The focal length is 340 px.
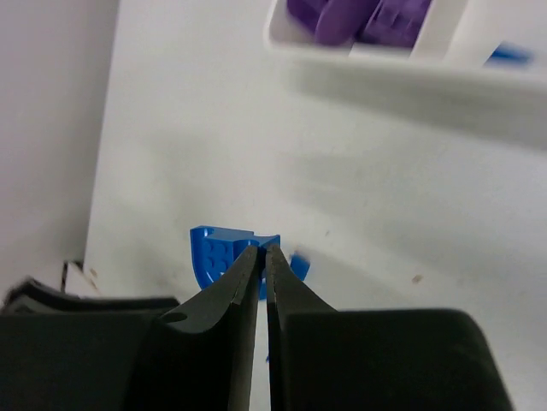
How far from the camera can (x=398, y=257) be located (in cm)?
21.7

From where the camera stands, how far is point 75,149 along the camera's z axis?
1.958 feet

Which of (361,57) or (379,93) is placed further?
(379,93)

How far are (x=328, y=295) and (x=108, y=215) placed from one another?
1.341 ft

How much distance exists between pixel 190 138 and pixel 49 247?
413 mm

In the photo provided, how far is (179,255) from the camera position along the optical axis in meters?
0.384

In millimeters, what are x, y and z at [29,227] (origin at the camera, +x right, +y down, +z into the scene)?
(-423, 33, 575)

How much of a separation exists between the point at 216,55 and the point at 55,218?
45.1 cm

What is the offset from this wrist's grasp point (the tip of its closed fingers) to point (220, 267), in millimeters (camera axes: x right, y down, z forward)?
(-20, 9, 10)

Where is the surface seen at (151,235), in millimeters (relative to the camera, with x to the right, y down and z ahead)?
(-157, 36, 429)

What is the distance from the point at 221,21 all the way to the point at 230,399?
0.372 meters

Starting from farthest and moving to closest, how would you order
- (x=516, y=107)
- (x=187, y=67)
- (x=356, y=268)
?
(x=187, y=67) > (x=356, y=268) > (x=516, y=107)

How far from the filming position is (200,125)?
37.0 cm

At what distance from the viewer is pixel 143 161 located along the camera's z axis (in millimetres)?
454

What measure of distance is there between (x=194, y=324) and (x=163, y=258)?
1.288 ft

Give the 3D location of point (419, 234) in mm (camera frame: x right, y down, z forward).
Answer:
(90, 16, 209)

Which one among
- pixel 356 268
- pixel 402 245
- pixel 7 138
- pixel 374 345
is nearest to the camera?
pixel 374 345

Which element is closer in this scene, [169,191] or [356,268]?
[356,268]

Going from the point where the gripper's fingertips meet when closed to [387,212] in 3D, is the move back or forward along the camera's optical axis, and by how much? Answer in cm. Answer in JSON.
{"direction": "forward", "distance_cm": 7.4}

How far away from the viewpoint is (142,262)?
0.443 metres

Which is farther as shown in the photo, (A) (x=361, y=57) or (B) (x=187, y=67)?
(B) (x=187, y=67)

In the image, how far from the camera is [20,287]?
252 millimetres

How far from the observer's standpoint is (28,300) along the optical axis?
0.247 meters

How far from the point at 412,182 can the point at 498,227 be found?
0.177ft

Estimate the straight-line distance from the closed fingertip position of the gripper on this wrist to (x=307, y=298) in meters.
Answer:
0.065

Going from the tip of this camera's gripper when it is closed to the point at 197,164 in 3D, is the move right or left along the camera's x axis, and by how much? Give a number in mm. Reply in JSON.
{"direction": "left", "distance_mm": 80}

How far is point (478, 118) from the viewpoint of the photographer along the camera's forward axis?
190mm
